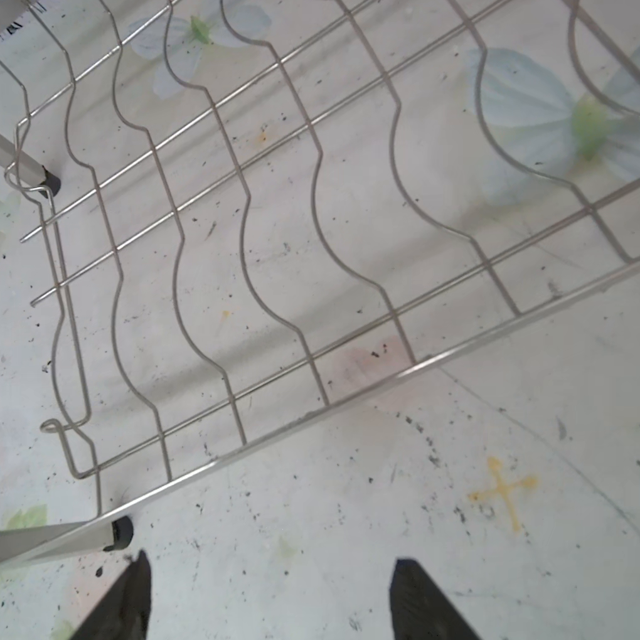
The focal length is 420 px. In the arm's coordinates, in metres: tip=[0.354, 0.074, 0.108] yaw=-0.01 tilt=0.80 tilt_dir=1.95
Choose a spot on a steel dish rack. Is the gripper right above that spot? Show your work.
Steel dish rack: pixel (410, 311)
Spot straight below the gripper: (348, 524)
Error right in the picture ≈ 0.033 m
Error up in the picture ≈ 0.087 m
Picture right, in the arm's axes = (cos(yaw), sin(yaw)) = (cos(-0.01), sin(-0.01)) = (1.000, -0.010)
Picture up, in the arm's axes = (-sin(yaw), cos(yaw)) = (0.010, 1.000)
Move = error right × picture right + error up × picture up = 0.033 × (1.000, -0.010) + 0.087 × (0.010, 1.000) = (0.034, 0.087) m
New position = tip + move = (0.354, 0.074) + (0.034, 0.087) = (0.388, 0.161) m
Distance to move = √(0.034² + 0.087²) = 0.093 m
Lined up (within 0.02 m)? 0.093 ≥ 0.02, so no
